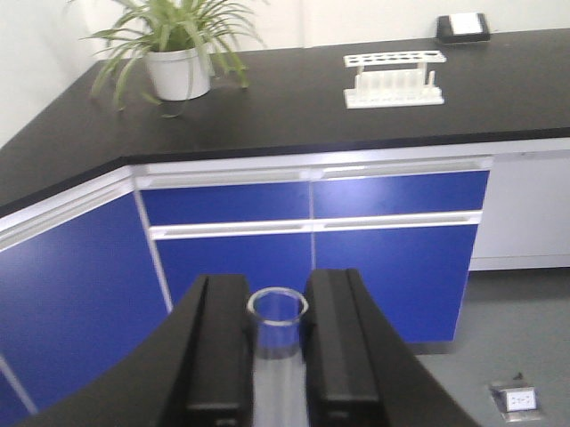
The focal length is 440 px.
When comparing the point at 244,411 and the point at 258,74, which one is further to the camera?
the point at 258,74

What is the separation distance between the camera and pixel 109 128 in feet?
3.339

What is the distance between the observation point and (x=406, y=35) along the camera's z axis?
1.473m

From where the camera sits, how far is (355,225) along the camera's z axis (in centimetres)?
103.5

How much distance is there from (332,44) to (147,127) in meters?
0.768

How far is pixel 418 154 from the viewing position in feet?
2.951

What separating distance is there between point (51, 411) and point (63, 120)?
1136mm

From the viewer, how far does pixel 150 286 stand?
1118 mm

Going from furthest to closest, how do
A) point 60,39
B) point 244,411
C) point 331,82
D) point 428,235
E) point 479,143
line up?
1. point 60,39
2. point 331,82
3. point 428,235
4. point 479,143
5. point 244,411

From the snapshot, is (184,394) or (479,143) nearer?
(184,394)

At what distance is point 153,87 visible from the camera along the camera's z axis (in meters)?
1.230

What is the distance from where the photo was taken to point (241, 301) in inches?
4.26

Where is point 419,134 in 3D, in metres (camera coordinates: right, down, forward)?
(0.290, -0.120, 0.882)

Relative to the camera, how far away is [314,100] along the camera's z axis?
107.4cm

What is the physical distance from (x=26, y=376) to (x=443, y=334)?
1.056 m

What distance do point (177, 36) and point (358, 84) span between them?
0.444 metres

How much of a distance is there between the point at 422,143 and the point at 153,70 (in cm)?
66.7

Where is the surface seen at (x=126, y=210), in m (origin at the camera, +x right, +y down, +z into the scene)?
(-0.333, 0.035, 0.982)

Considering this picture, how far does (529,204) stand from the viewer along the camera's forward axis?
142.5 centimetres

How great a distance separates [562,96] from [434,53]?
0.973ft

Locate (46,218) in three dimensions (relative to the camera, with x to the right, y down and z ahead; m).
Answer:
(-0.443, 0.046, 0.857)

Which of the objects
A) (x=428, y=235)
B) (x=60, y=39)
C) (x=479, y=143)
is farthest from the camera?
(x=60, y=39)

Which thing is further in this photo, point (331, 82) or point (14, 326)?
point (331, 82)
